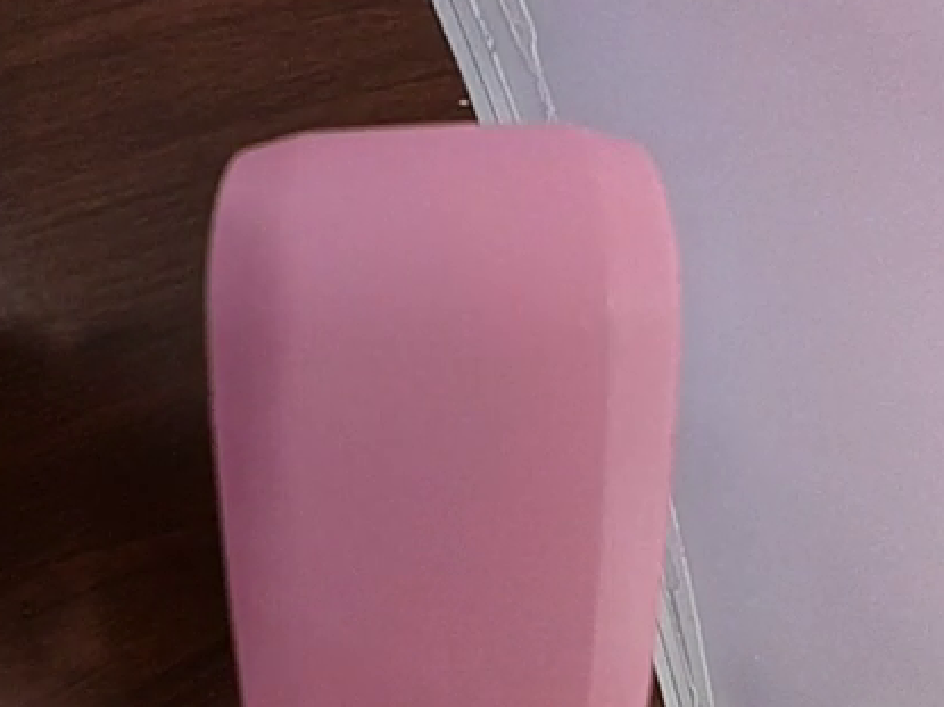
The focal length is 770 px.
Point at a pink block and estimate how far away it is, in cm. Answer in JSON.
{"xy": [444, 303], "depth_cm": 5.0}
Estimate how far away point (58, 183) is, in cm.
14.3
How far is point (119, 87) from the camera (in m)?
0.150
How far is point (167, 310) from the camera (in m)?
0.157
